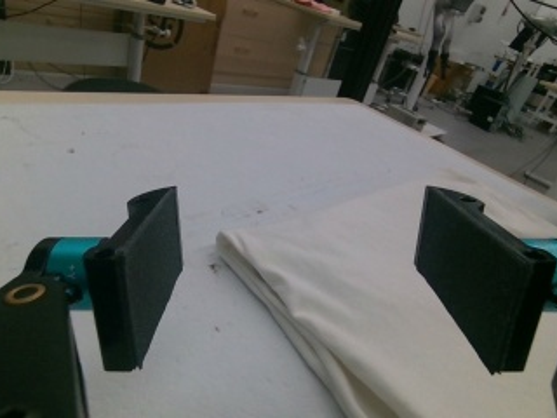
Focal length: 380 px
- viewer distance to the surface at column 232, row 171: 0.33 m
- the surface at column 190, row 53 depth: 2.17 m
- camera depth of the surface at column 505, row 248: 0.08 m
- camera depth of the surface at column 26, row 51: 1.46 m
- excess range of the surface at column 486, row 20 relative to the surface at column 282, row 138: 3.24 m
